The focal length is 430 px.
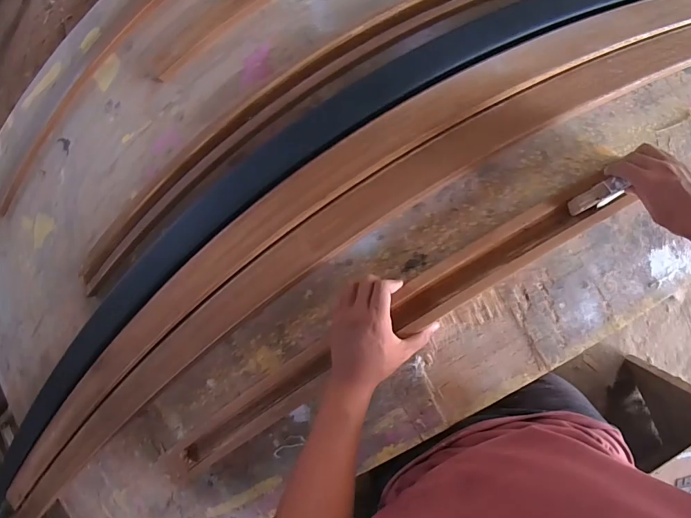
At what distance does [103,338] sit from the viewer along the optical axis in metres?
0.66

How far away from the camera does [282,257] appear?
0.59m

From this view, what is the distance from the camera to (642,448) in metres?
1.11

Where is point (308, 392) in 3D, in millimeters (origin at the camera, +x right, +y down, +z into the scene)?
(-61, 195, 618)

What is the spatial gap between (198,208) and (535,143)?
1.633ft

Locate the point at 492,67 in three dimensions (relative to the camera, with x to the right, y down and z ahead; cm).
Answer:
(18.0, -26.9, 51.9)

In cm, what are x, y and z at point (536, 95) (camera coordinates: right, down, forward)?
(23.9, -23.1, 50.7)

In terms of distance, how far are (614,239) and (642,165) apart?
0.14m

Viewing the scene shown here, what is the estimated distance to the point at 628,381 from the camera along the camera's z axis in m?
1.19

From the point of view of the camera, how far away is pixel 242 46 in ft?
2.14

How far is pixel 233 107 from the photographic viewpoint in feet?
2.12

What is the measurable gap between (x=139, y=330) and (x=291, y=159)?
0.37 meters

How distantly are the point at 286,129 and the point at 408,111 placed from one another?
0.18m

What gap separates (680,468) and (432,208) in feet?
2.25

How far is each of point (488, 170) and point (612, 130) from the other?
19.8 cm

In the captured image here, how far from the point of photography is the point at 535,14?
513mm

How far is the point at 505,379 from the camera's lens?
1.800ft

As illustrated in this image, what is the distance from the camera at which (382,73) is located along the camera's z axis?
571 millimetres
